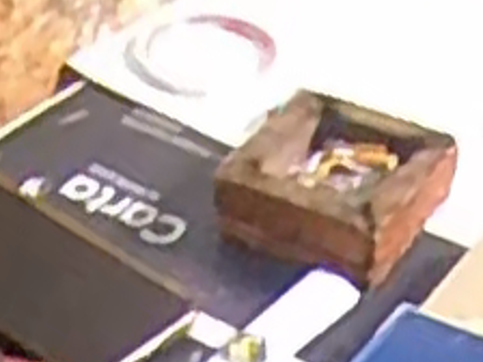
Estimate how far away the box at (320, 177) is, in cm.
67.1
